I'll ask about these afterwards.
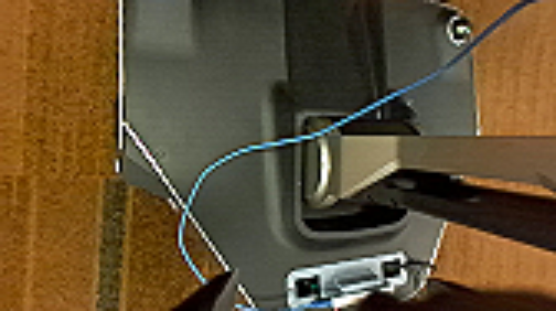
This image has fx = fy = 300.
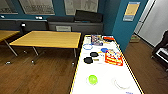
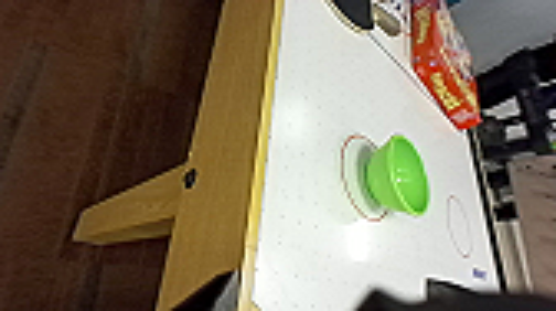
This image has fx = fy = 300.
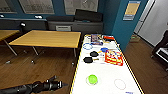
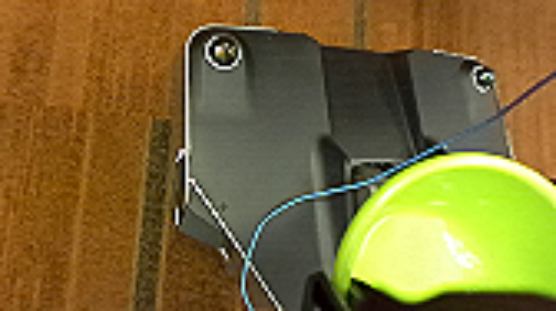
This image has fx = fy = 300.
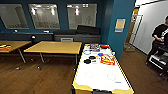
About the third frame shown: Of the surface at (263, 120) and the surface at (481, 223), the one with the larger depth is the surface at (481, 223).
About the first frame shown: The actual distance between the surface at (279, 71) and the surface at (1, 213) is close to 602mm.
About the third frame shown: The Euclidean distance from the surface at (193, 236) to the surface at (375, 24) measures 542mm.
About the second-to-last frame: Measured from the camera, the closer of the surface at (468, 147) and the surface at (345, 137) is the surface at (345, 137).
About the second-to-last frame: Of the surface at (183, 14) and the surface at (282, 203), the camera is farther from the surface at (183, 14).
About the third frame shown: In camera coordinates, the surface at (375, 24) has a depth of 609mm.
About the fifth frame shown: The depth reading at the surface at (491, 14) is 1086mm.
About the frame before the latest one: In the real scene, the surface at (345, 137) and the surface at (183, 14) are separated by 516mm, point to point.
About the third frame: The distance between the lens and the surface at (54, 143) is 851mm.
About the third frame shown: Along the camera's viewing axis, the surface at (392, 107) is 557mm out.
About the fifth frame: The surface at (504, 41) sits 1100mm from the camera.
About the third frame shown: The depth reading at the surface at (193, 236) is 308mm.
